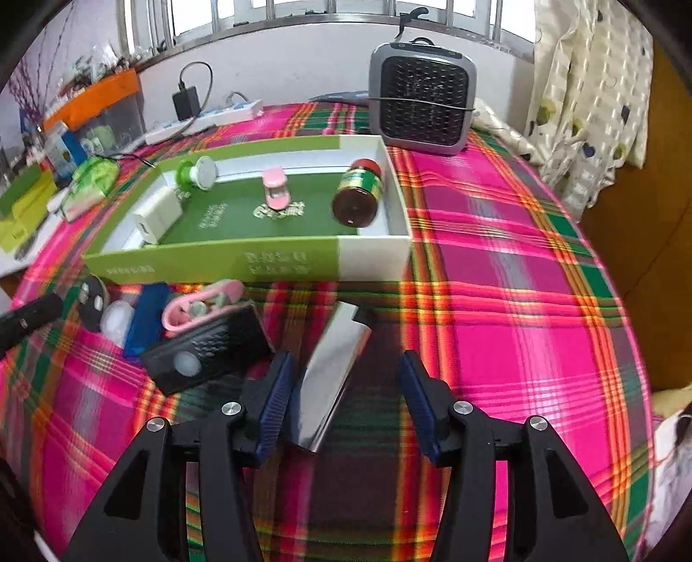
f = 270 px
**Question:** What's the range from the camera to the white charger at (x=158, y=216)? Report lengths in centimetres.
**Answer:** 17.2

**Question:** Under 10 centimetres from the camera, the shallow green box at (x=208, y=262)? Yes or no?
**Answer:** No.

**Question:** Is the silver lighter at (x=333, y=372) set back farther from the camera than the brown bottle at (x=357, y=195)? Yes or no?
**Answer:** No.

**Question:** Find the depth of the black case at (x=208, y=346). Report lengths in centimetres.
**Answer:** 10.7

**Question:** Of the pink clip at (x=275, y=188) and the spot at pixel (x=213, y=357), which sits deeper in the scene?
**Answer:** pink clip at (x=275, y=188)

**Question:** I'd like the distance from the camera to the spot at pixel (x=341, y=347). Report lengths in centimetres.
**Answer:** 12.2

